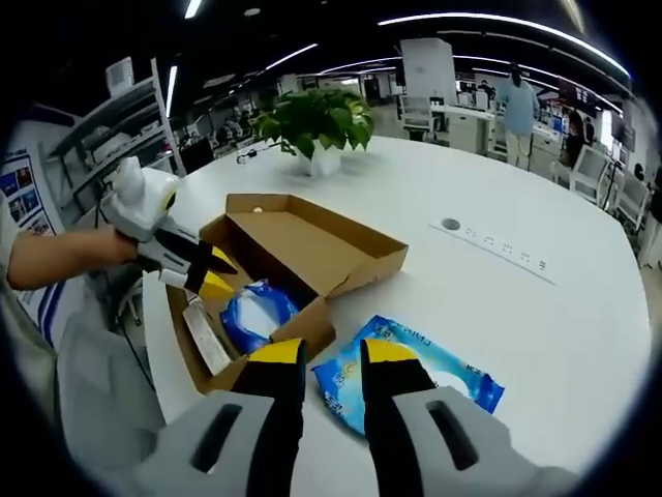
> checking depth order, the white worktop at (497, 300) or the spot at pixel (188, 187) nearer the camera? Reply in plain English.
Of the white worktop at (497, 300) and the spot at pixel (188, 187), nearest the camera position is the white worktop at (497, 300).
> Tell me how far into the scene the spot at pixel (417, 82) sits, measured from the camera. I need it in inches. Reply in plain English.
From the lens, the spot at pixel (417, 82) is about 154.9 inches away.
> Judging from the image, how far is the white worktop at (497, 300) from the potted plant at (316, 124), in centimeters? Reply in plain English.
The segment joining the white worktop at (497, 300) and the potted plant at (316, 124) has a length of 58.6 centimeters.
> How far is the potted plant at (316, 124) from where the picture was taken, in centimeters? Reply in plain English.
Looking through the camera, the potted plant at (316, 124) is about 54.3 centimeters away.
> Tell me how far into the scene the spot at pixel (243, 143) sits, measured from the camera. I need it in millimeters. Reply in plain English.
The depth of the spot at pixel (243, 143) is 4733 millimeters.
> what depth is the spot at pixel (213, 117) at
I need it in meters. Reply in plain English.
The spot at pixel (213, 117) has a depth from the camera of 4.641 meters.
